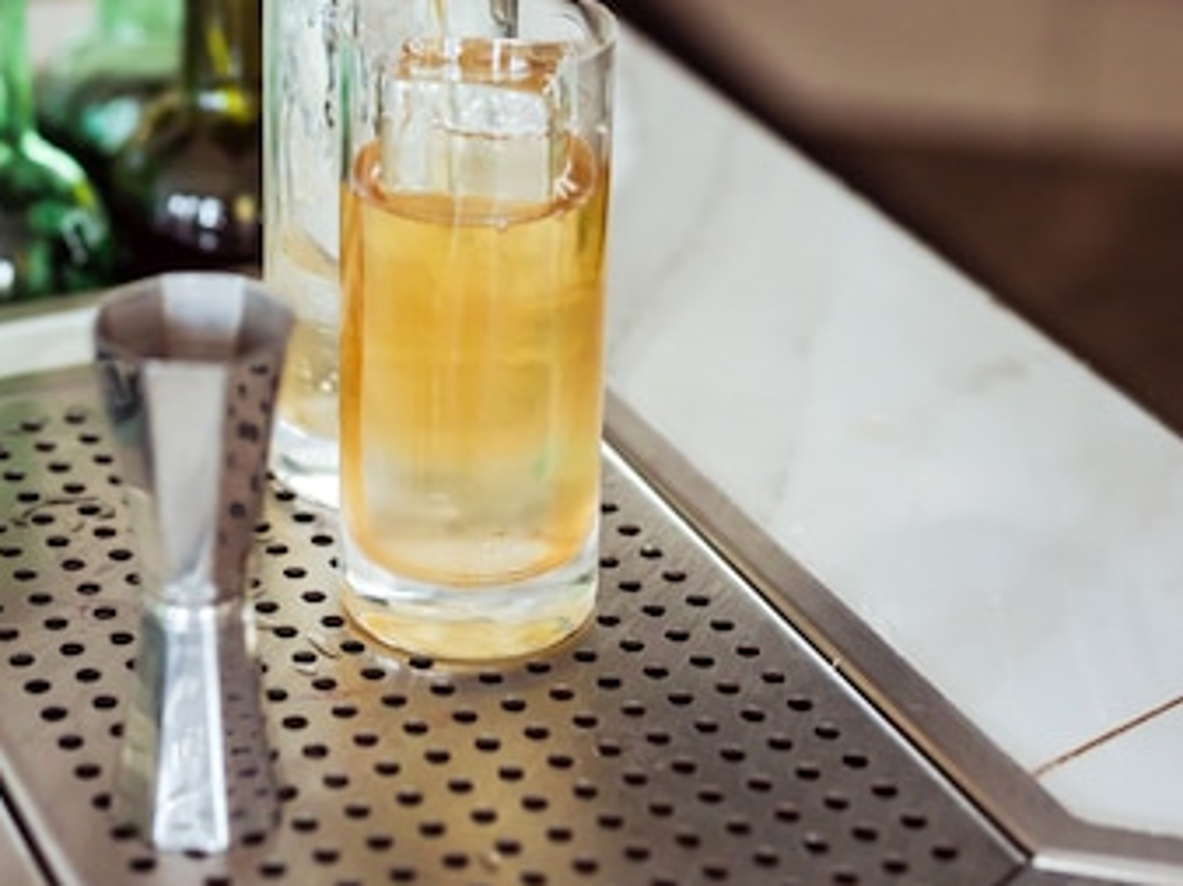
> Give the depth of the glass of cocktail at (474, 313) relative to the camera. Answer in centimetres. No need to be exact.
Relative to the camera, the glass of cocktail at (474, 313) sits at a depth of 97 cm.
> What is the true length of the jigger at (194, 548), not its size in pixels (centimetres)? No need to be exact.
Along its longest axis, the jigger at (194, 548) measures 12 cm.
